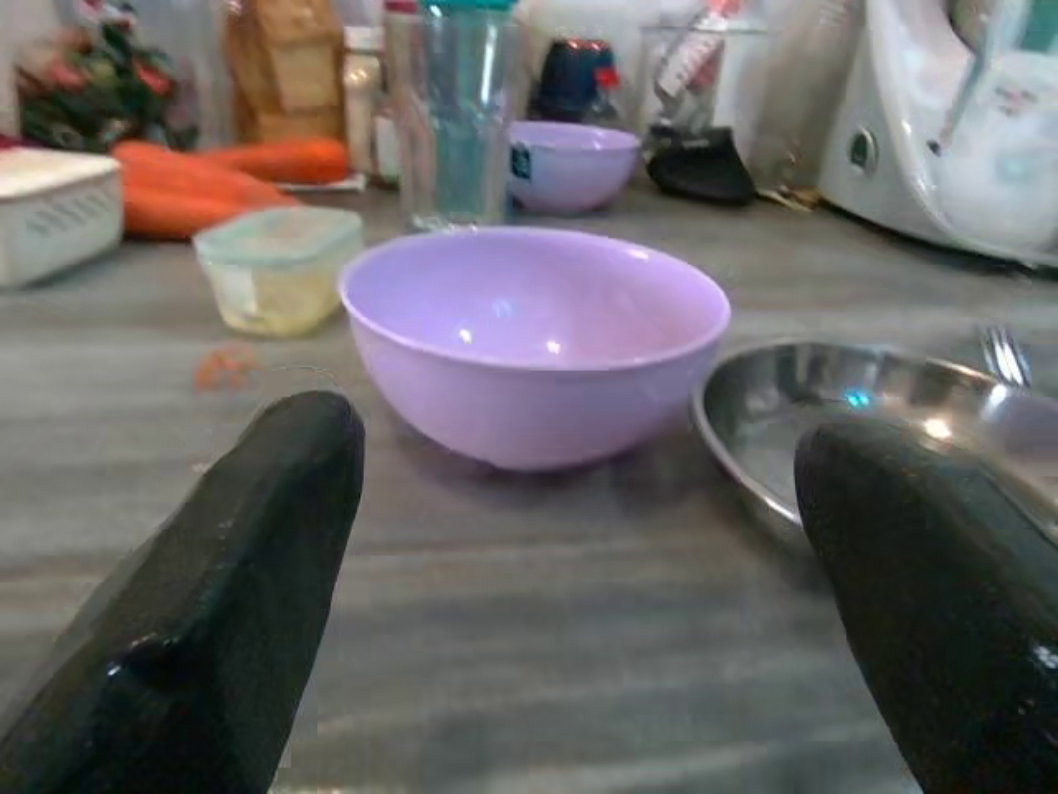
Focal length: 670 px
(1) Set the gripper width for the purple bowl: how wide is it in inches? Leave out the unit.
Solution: 4.6
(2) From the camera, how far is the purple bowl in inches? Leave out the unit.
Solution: 12.0
